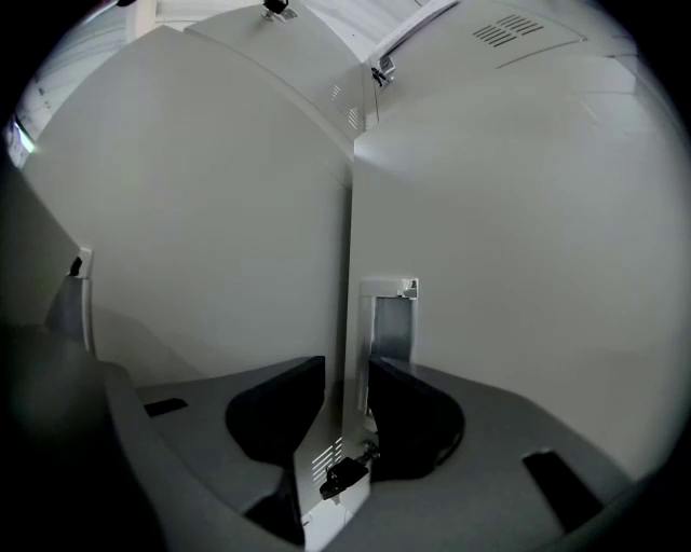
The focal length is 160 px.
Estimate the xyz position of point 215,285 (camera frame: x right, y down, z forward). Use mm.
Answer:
(-64, 3, 67)

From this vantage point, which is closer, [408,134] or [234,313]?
[234,313]

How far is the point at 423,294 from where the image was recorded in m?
0.095

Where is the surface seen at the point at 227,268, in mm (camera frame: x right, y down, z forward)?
(-61, -5, 72)

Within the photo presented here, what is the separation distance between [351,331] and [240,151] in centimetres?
13.5

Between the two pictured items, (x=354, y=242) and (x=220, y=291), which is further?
(x=354, y=242)

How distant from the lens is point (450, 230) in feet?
0.303

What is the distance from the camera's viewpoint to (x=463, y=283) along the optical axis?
0.283 ft

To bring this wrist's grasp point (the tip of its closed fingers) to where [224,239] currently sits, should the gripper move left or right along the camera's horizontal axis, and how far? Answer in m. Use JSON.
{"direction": "left", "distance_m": 0.055}

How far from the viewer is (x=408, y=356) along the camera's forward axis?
0.096 meters

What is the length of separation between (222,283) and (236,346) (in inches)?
1.34

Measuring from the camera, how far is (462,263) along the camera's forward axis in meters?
0.087

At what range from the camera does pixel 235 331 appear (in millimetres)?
73

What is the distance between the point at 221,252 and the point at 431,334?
0.126m

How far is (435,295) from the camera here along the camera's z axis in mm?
93

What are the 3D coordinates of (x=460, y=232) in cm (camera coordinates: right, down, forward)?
(7.2, -3.0, 8.9)

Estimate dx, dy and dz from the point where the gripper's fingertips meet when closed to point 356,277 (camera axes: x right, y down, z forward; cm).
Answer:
(1.4, -5.4, 0.4)

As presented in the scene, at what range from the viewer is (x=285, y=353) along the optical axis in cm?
9.6

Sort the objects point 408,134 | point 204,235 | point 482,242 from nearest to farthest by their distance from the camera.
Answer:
point 204,235 → point 482,242 → point 408,134

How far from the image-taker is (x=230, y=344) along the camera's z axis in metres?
0.070

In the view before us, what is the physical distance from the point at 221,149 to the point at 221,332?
100mm

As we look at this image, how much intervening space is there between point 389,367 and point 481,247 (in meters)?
0.091

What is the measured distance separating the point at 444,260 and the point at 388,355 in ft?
0.233

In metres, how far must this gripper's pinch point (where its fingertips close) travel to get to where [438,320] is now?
0.071

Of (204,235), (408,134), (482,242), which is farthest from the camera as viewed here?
(408,134)

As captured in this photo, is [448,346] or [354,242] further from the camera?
[354,242]
